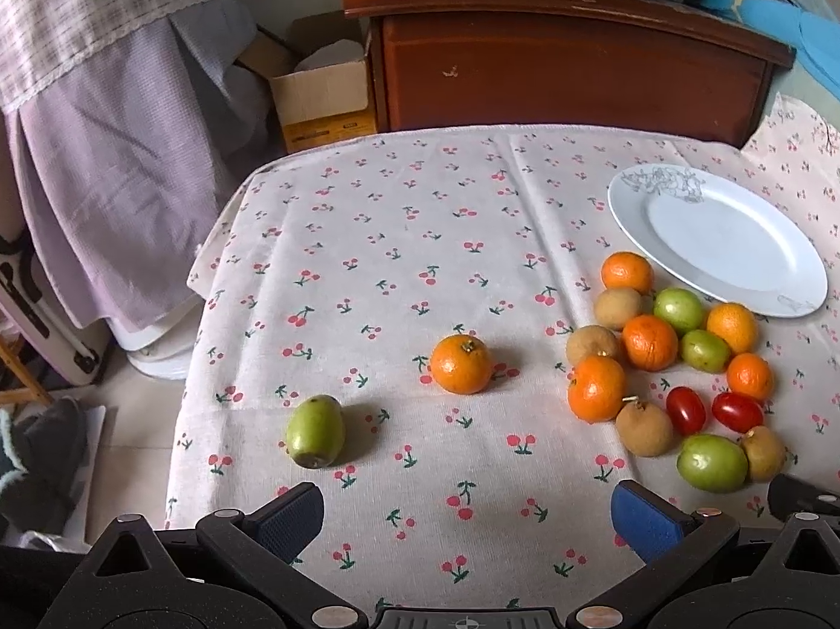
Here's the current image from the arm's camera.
Is the orange at column 459, row 364 narrower than 1 cm or not?
=> no
From the viewpoint of the camera, is the orange at column 459, row 364 to the right or left of the small green fruit at column 704, row 351?
=> left
Horizontally in the image, is the plate at column 717, row 236 on the left or the right of the orange at column 459, row 364?
=> right
Within the camera frame, is the orange at column 459, row 364 situated up or down from the plate at column 717, row 236?
=> down
Relative to the camera, is the orange at column 459, row 364 closer or farther than the plate at column 717, row 236?
=> closer
The small green fruit at column 704, row 351 stays where it is. Does the plate at column 717, row 236 need to move up or down in the image to get there?
=> down
